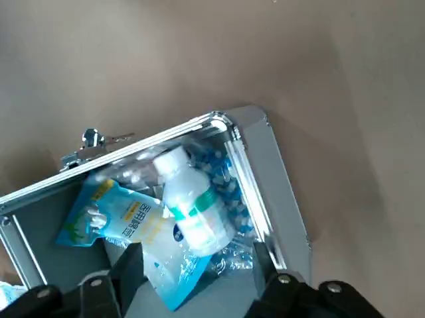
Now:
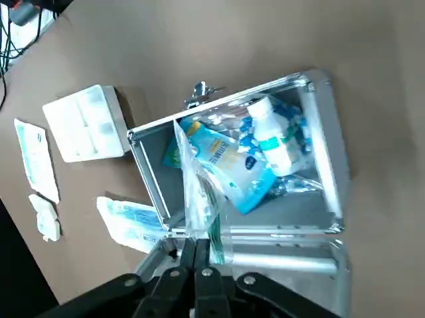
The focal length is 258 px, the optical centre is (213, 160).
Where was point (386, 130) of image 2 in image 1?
[345, 179]
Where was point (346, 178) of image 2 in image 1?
[306, 247]
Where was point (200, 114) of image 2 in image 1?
[109, 169]
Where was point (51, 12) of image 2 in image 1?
out of view
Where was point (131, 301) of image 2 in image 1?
on the gripper
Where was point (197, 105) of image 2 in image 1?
[79, 163]
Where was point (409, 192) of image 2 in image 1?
[383, 256]
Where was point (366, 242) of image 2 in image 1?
out of view
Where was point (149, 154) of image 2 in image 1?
[29, 233]
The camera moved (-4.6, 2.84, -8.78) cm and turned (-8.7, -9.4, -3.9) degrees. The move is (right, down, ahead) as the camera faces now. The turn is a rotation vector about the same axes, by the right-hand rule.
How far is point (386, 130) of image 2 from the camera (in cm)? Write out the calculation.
In image 1: (345, 179)
Lens distortion: small
With the camera's turn undone = (345, 179) rotated by (8.7, 9.4, 3.9) degrees = (403, 151)
Parallax in y = 151 − 130 = 21 px
Pixels from centre = 151 − 160 = -9 px
Depth = (focal length × move down − pixels from centre × move ahead) / parallax = (258 × 2.84 − (-9) × (-8.78)) / 21 = (732.72 − 79.02) / 21 = 653.7 / 21 = 31.1 cm
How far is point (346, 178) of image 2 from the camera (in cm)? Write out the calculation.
In image 1: (306, 247)
Lens distortion: small
With the camera's turn undone = (306, 247) rotated by (8.7, 9.4, 3.9) degrees = (347, 218)
Parallax in y = 218 − 178 = 40 px
Pixels from centre = 218 − 160 = 58 px
Depth = (focal length × move down − pixels from centre × move ahead) / parallax = (258 × 2.84 − 58 × (-8.78)) / 40 = (732.72 − (-509.24)) / 40 = 1241.96 / 40 = 31.0 cm
